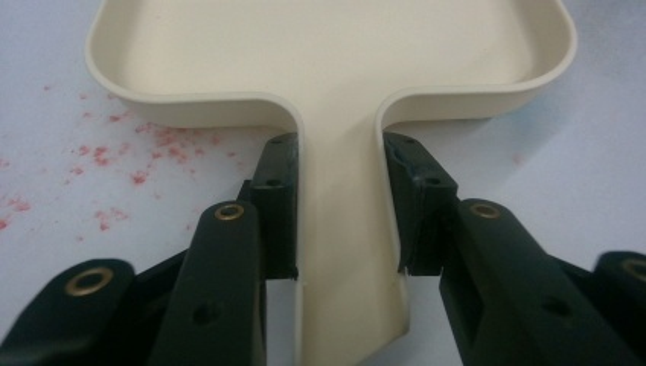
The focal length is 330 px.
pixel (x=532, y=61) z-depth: 0.130 meters
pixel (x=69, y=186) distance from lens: 0.131 meters
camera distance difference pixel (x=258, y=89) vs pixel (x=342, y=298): 0.038 meters
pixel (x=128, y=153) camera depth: 0.135 meters
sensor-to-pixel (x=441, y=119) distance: 0.135 meters
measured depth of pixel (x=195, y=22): 0.151 meters
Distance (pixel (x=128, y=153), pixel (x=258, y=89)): 0.059 meters
